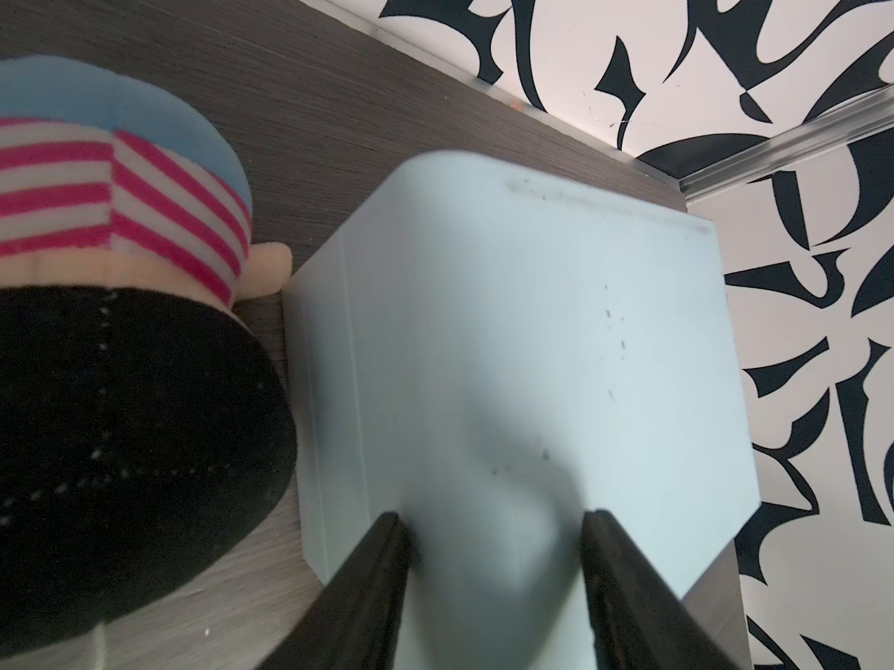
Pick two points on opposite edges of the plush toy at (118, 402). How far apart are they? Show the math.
Actual size ≈ 15.7 cm
Edges: (118, 75), (118, 616)
Apparent size = 616 - 75 = 541 px
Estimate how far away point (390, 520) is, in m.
0.09
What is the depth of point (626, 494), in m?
0.11
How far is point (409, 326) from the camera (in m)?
0.09
